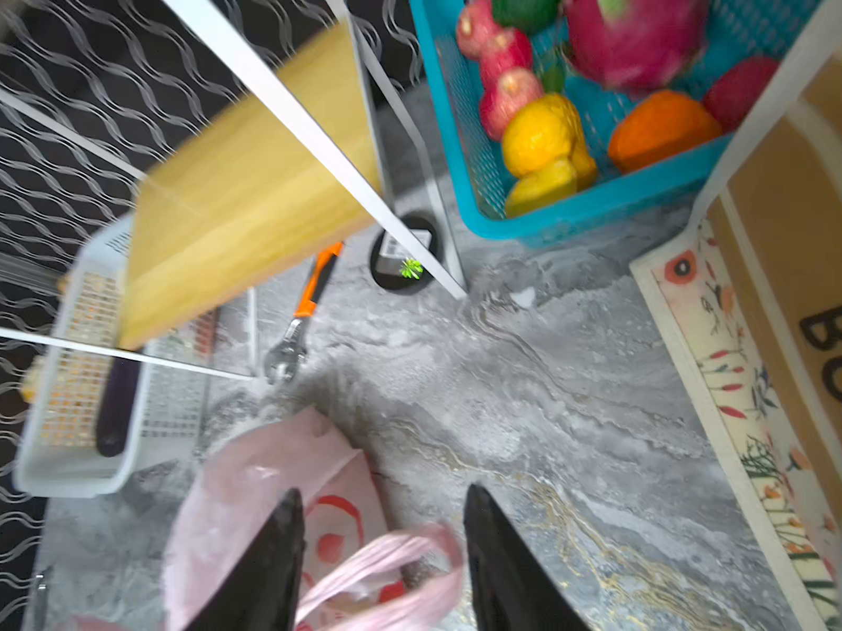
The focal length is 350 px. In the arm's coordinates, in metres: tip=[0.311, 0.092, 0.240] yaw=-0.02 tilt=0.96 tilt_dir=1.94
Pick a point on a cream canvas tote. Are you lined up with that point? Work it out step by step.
Cream canvas tote: at (793, 307)
Spot straight below the gripper: (518, 474)
Gap right in the image ≈ 0.142 m
Gap up in the image ≈ 0.067 m
Image right, in the arm's axes = (cos(yaw), sin(yaw)) = (cos(-0.02), sin(-0.02)) = (1.000, -0.020)
Image up, in the arm's axes = (-sin(yaw), cos(yaw)) = (0.020, 1.000)
Move = gap right × image right + gap up × image up = 0.142 × (1.000, -0.020) + 0.067 × (0.020, 1.000) = (0.143, 0.064) m
New position = tip + move = (0.311, 0.092) + (0.143, 0.064) = (0.454, 0.156) m
Length of the move = √(0.143² + 0.064²) = 0.157 m
Lined up (within 0.02 m)? 0.157 ≥ 0.02, so no
